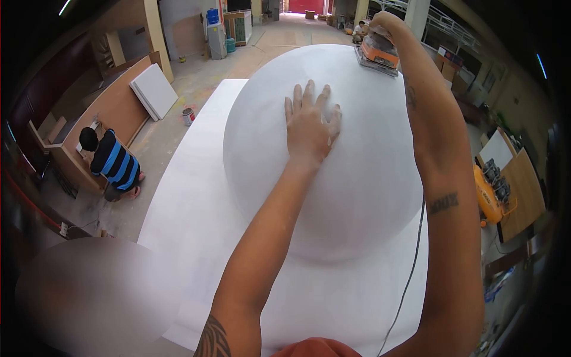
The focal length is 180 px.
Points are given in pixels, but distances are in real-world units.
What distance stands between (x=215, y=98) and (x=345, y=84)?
1024 mm

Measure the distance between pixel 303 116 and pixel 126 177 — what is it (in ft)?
6.03

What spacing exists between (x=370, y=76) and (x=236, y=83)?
43.70 inches

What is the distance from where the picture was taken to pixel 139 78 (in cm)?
176.5

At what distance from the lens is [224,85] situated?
1.23 metres

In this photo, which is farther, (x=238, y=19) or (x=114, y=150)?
(x=238, y=19)

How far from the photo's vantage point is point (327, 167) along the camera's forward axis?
1.162 ft

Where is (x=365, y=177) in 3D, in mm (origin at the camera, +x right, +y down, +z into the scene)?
(168, 13, 342)

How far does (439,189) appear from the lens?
0.14 metres

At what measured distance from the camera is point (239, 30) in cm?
386.5

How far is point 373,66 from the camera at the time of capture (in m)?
0.35

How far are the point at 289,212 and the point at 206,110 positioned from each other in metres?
1.01

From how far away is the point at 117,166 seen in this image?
3.913 feet

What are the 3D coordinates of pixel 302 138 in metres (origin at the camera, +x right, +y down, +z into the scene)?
(0.035, -0.058, 0.324)

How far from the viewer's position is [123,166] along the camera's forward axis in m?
1.22

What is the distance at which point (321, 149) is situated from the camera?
1.041ft

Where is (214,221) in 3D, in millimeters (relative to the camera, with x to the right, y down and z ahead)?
(-229, 169, 569)

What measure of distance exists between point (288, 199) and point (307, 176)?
56mm

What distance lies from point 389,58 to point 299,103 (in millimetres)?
268
